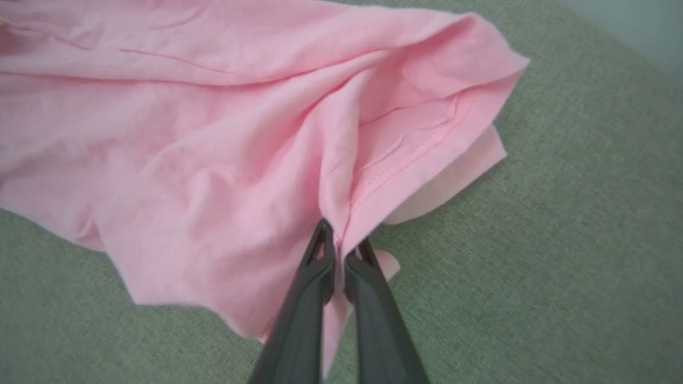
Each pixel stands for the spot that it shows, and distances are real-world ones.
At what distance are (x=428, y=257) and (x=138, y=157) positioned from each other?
167 millimetres

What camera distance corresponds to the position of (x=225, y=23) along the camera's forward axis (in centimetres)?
14.0

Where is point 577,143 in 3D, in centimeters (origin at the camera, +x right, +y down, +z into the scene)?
(13.6, -2.8, 14.9)

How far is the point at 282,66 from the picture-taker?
0.416 ft

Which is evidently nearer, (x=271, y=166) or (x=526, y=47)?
(x=271, y=166)

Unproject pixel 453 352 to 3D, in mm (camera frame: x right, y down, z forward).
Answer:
(58, 83, 134)

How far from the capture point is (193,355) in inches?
5.51

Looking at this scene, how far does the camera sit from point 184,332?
0.462 feet

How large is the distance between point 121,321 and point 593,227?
269mm

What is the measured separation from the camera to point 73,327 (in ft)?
0.49

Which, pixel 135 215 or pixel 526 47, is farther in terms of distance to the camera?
pixel 526 47

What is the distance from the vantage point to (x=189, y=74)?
0.456 ft

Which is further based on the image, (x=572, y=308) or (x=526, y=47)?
(x=526, y=47)

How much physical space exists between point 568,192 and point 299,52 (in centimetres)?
16.2

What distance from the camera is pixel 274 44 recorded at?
13.1cm

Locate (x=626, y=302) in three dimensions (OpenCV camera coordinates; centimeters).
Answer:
(15.5, 6.0, 13.6)

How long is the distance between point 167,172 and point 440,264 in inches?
5.81

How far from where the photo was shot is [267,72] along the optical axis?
129 mm

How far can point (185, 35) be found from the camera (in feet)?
0.46

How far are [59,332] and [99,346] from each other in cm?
3.1

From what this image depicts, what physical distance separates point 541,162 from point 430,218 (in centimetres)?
7.2
